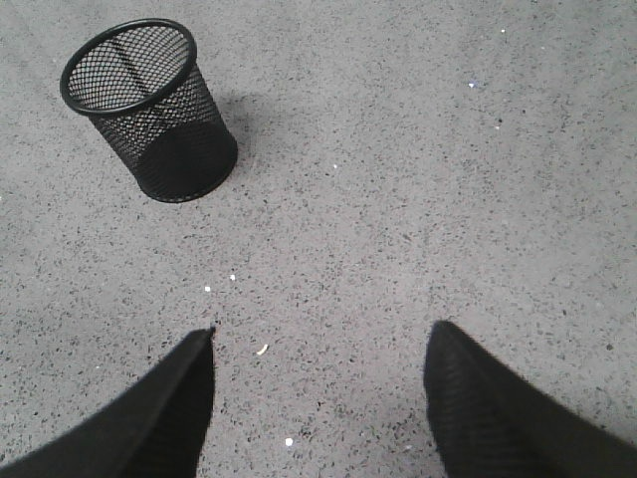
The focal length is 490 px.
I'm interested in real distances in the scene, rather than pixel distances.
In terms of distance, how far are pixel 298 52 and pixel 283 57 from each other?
0.047 feet

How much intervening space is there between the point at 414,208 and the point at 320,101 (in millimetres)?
133

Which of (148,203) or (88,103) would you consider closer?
(88,103)

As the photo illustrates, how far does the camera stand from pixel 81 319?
32.3 cm

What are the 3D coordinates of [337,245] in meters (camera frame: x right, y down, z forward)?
(0.010, 0.011, 0.323)

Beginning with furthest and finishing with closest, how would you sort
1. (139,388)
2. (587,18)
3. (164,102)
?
1. (587,18)
2. (164,102)
3. (139,388)

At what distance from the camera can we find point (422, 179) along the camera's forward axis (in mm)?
341

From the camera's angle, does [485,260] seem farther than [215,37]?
No

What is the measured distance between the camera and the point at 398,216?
328 mm

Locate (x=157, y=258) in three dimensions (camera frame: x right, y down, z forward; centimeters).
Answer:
(-11.4, 2.1, 34.0)

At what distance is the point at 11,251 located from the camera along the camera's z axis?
364 millimetres

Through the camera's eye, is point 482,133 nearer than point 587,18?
Yes

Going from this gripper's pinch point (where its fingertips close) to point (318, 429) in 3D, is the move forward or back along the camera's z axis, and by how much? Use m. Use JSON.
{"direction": "forward", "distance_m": 0.145}

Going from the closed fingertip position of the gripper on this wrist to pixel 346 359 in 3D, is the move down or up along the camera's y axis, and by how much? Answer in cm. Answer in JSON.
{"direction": "down", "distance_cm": 4.4}

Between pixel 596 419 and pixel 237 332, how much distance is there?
199 millimetres

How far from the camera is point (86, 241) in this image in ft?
1.175

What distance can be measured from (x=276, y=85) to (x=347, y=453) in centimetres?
29.8

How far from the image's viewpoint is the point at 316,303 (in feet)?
0.993

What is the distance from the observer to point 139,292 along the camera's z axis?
327 mm

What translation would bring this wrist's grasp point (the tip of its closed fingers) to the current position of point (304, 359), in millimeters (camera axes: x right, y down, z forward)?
(-11, 45, 167)

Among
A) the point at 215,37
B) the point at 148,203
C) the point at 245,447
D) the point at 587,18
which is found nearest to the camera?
the point at 245,447

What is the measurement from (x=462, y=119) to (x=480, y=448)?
317 millimetres

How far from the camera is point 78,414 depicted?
0.288 m

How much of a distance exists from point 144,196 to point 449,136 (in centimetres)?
23.3

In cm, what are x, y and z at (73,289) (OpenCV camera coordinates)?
(-17.1, 4.2, 33.7)

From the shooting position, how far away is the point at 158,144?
0.319 m

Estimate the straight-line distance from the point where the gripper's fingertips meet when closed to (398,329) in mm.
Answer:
176
